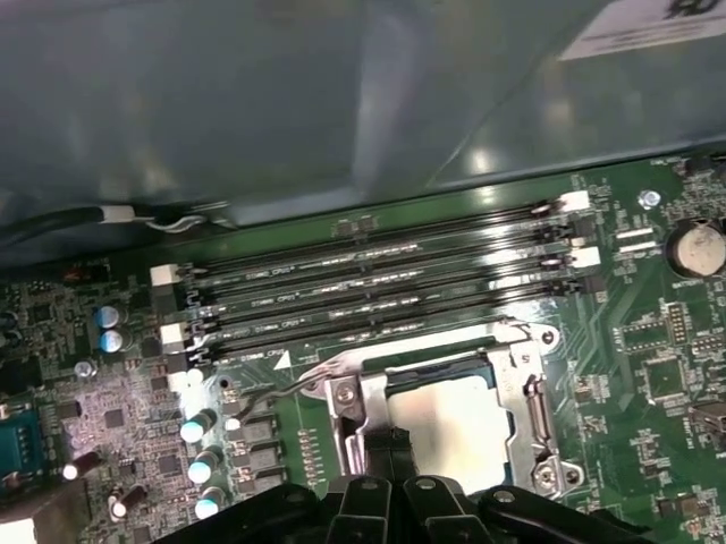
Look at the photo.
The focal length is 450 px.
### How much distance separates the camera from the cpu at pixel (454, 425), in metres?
0.167

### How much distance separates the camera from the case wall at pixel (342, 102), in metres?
0.082

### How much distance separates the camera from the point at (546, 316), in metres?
0.177

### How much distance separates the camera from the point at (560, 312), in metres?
0.177

